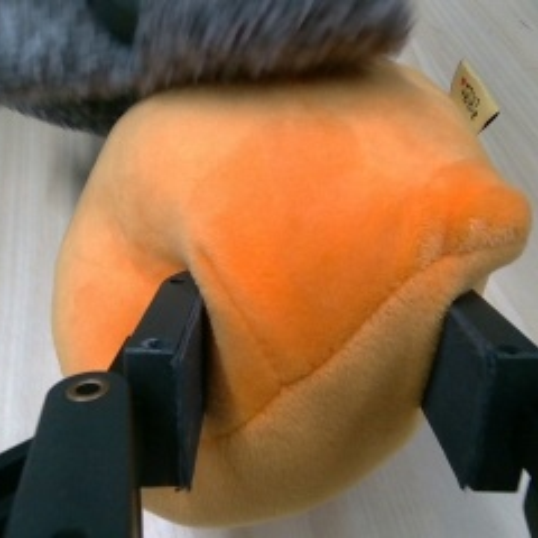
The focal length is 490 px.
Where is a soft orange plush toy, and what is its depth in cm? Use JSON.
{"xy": [312, 189], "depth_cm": 8.3}
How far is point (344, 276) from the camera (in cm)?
8.1
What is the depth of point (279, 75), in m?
0.112
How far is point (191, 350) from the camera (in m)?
0.075
